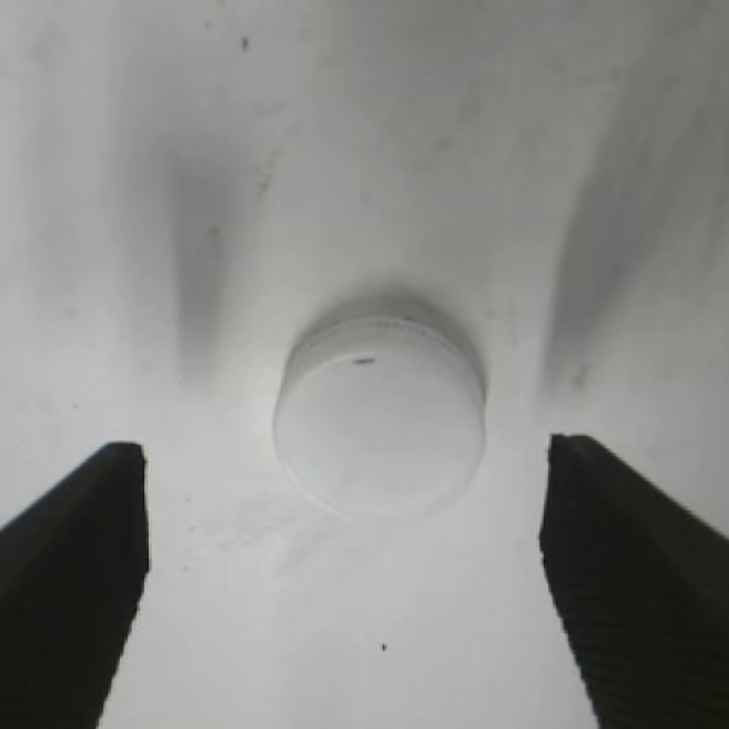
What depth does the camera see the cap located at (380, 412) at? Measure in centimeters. approximately 13.6 cm
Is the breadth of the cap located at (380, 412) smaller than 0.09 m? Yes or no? yes
